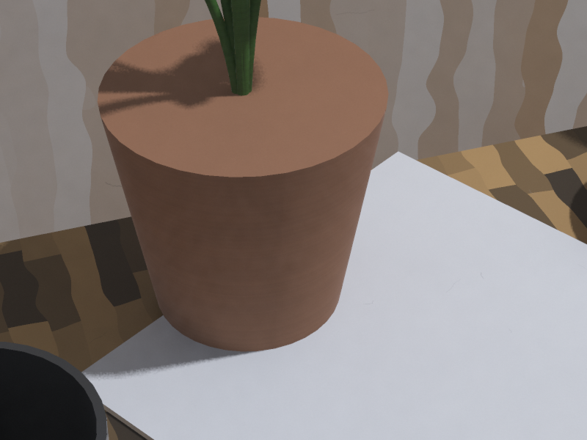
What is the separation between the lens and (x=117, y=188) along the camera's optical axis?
2.830 ft

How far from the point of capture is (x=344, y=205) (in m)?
0.571

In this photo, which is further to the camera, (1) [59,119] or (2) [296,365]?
(1) [59,119]

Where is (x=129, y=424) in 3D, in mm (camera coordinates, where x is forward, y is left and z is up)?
(579, 64, -79)

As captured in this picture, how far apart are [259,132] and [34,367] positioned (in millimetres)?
137

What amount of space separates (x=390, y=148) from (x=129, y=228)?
0.893 ft

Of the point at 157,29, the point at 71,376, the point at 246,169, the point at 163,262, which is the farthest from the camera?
the point at 157,29

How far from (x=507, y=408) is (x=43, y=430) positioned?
0.633 feet

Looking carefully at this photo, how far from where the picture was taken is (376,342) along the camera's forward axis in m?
0.614

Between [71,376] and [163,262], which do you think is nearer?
[71,376]

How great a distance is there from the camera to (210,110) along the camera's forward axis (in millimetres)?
567

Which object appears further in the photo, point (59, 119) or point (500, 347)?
point (59, 119)

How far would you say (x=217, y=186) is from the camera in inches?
21.20

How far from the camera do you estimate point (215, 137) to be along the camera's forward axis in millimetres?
553

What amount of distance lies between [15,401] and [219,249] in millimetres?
115

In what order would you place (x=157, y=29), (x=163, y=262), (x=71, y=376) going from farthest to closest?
(x=157, y=29) → (x=163, y=262) → (x=71, y=376)

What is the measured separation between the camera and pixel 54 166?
839 mm

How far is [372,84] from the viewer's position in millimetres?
581

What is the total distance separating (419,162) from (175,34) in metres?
0.156

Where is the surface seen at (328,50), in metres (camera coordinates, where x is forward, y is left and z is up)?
(0.601, -0.014, 0.068)

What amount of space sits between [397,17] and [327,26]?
0.139 feet

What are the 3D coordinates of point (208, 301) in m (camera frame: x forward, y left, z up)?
(0.589, 0.033, -0.032)

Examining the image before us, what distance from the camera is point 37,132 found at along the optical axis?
822 mm
